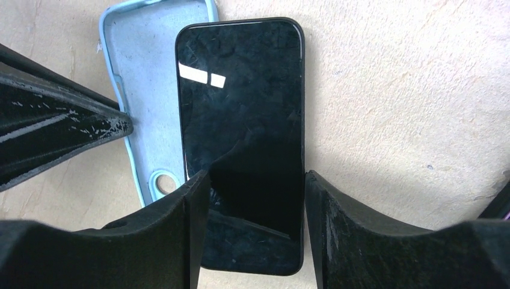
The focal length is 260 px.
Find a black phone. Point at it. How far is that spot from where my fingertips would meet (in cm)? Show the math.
Where the fingertips would meet: pixel (257, 175), depth ≈ 15.0 cm
Black phone: pixel (239, 57), depth ≈ 13.6 cm
Ahead = object depth − fingertip depth = 13.6 − 15.0 = -1.4 cm
Right of the fingertips ≈ -0.9 cm
Down from the fingertips ≈ -6.3 cm
Distance = √(ahead² + right² + down²) = √((-1.4)² + (-0.9)² + (-6.3)²) = 6.5 cm
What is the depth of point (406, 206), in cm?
14.8
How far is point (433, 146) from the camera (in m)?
0.137
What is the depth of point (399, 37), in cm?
13.2
